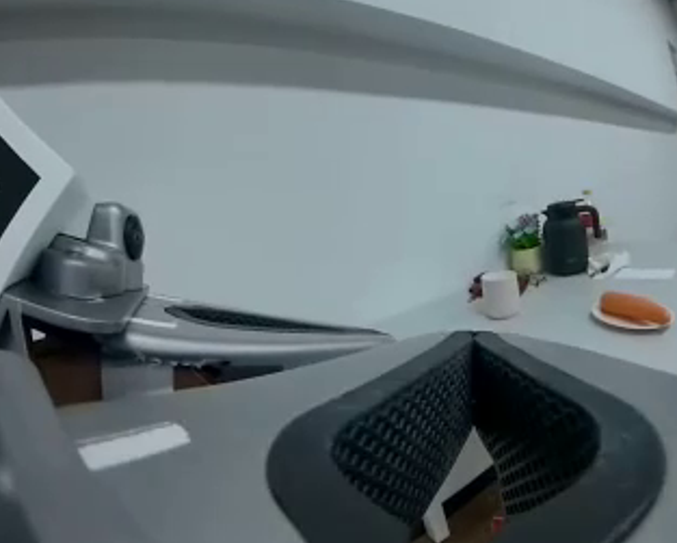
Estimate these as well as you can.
Q: How far is pixel (219, 72) from where the picture was taken (centimetres)?
A: 65.1 centimeters or so.
Q: Checking: how far is the food @ (634, 310) from my camera right now (centimetres)?
A: Somewhere near 44.2 centimeters.
Q: What's the as-the-crow-flies distance from the food @ (634, 310) to pixel (219, 72) (centimetres)?
A: Best guess: 95.8 centimeters.
Q: Give an estimate of the distance between pixel (245, 200) and pixel (435, 236). Give it in centimetres.
A: 49.1 centimeters or so.
Q: Distance from camera: which is greater, pixel (435, 236) or pixel (245, 200)?
A: pixel (435, 236)
